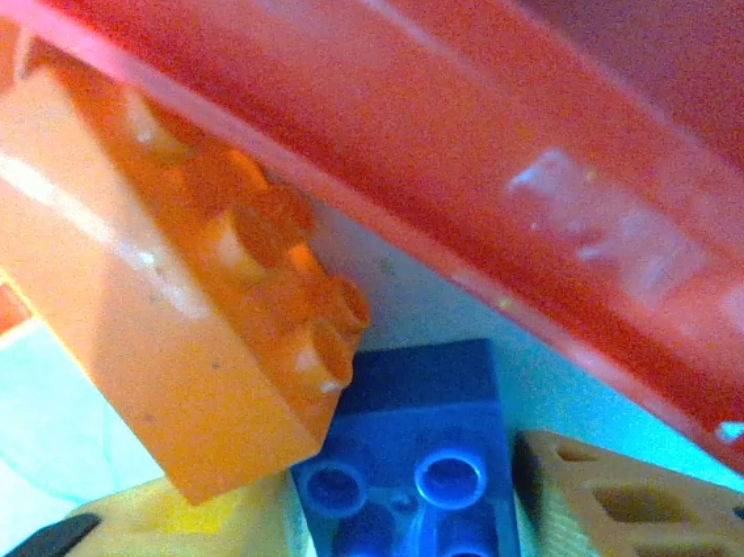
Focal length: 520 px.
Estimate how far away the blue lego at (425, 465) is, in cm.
7.3
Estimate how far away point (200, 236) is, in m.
0.055
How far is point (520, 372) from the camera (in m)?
0.088
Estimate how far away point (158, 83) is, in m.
0.041
